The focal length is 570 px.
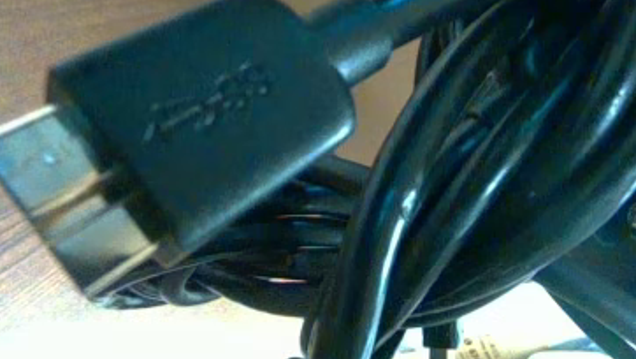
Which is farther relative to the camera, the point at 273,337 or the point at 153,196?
the point at 273,337

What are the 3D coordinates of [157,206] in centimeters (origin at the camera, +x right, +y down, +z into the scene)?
(-1.8, 0.3, 6.4)

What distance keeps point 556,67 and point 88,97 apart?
0.07 m

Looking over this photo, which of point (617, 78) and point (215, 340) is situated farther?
point (215, 340)

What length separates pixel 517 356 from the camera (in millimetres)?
2888

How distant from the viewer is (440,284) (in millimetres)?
90

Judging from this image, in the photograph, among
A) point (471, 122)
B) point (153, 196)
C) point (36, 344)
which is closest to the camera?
point (153, 196)

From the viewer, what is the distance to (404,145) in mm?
83

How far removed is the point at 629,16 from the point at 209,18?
60mm

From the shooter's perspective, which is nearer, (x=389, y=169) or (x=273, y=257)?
(x=389, y=169)

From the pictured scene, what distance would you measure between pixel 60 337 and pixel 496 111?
362mm

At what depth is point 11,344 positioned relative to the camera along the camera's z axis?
342 mm

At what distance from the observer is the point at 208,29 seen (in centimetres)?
6.9

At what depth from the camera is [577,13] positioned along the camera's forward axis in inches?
3.57

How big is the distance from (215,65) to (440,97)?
0.111 ft

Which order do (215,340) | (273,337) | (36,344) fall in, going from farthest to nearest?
1. (273,337)
2. (215,340)
3. (36,344)

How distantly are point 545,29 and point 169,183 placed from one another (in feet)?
0.21

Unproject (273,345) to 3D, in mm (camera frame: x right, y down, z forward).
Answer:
(-45, 168, 575)

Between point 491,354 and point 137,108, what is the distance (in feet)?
10.37

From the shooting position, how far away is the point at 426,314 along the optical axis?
92 millimetres

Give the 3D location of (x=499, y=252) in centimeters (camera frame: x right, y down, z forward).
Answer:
(2.8, 1.1, 8.6)

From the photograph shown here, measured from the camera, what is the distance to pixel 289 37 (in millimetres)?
73

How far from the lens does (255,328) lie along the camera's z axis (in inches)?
21.94
